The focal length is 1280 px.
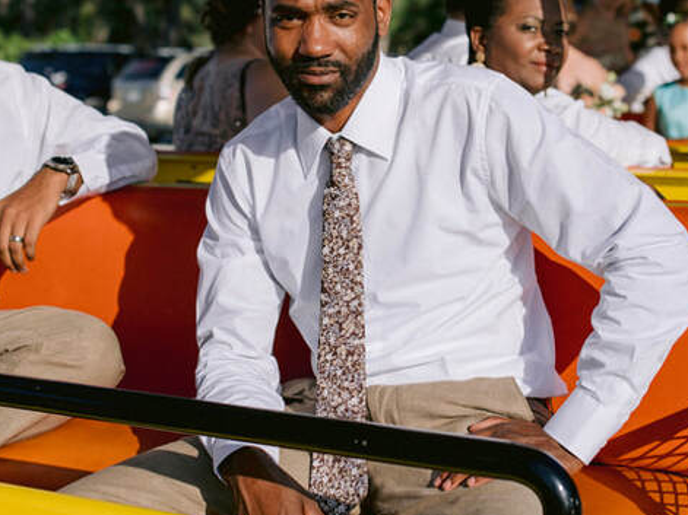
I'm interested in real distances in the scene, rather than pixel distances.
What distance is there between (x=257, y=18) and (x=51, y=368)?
1.70m

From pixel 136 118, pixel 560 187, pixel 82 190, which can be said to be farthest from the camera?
pixel 136 118

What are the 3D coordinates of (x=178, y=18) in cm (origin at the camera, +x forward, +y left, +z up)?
(3809, 495, 719)

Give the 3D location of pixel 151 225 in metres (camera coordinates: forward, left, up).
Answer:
(3.43, 0.51, 0.09)

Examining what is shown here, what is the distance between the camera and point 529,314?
2.72 meters

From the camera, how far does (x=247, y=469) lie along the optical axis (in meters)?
2.36

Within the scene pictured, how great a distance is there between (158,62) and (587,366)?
2118 centimetres

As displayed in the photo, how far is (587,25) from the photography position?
6.81 metres

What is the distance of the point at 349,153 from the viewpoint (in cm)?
254

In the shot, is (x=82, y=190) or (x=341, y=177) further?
(x=82, y=190)

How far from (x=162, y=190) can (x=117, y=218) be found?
0.14 m

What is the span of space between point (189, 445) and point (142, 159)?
3.92ft

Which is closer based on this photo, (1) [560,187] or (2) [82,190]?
(1) [560,187]

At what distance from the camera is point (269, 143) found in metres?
2.70

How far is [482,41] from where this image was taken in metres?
3.70

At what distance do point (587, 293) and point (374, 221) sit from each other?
0.61 metres

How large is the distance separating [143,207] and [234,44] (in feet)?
4.15

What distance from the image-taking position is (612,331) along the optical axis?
235 cm

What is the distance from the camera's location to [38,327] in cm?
322

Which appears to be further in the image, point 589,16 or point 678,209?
point 589,16

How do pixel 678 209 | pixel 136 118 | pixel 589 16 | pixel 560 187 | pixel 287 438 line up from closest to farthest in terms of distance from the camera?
pixel 287 438 → pixel 560 187 → pixel 678 209 → pixel 589 16 → pixel 136 118

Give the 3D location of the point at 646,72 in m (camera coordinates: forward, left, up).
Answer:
(7.40, -1.78, 1.09)

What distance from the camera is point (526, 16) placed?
3604 mm
